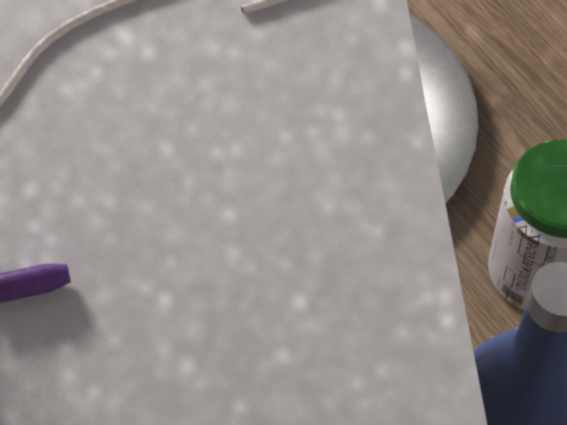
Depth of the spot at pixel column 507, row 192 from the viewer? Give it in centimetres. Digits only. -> 92.8
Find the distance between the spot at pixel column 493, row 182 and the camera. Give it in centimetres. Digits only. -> 105.4
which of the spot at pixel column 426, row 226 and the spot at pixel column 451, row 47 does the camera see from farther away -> spot at pixel column 451, row 47
